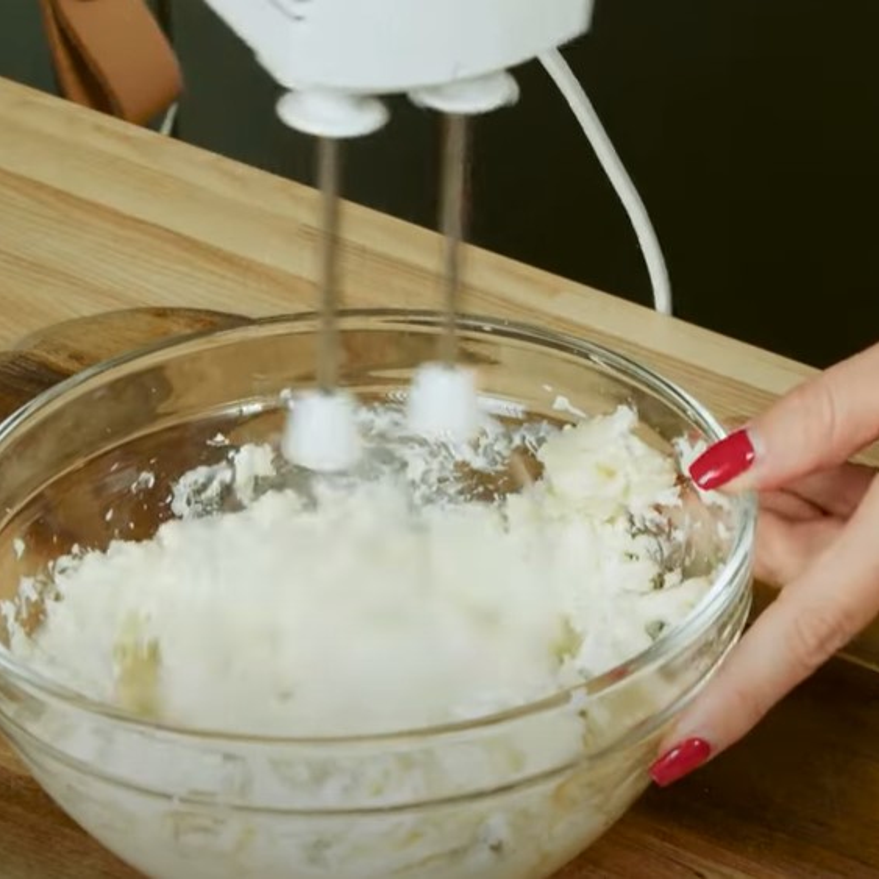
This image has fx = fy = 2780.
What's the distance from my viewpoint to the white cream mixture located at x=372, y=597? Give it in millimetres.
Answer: approx. 800 millimetres
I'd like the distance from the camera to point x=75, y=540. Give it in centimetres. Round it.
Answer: approx. 82 centimetres
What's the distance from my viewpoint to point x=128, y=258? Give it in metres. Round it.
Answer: approx. 1.00 metres
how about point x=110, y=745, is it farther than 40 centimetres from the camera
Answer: yes
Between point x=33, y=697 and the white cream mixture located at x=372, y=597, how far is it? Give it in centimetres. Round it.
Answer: approx. 14 centimetres
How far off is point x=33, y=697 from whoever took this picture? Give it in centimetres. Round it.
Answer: approx. 69 centimetres
